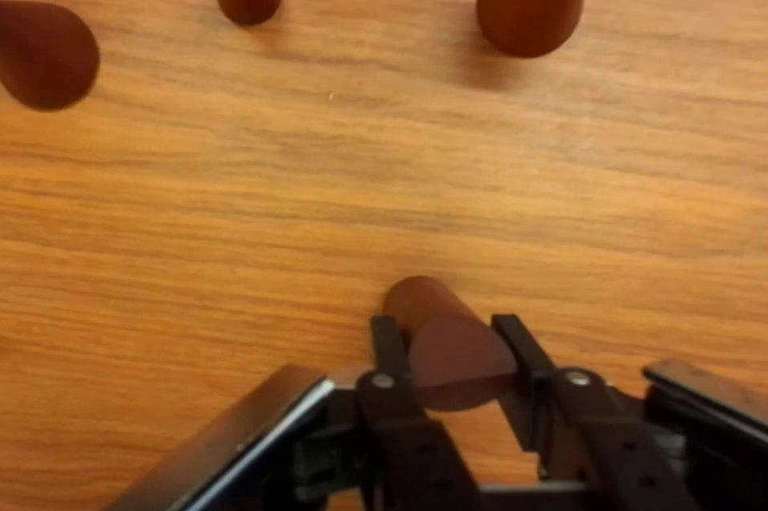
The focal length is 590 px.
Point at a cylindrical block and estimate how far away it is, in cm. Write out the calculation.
Location: (526, 25)
Opposite edges: (481, 28), (574, 28)
Span in the image = 574 − 481 = 93 px
Physical span ≈ 3.4 cm
Depth = focal length × physical span ÷ span in the image = 590 × 3.4 ÷ 93 = 21.6 cm
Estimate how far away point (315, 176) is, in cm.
23.6
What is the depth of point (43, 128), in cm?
23.9
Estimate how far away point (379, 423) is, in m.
0.11
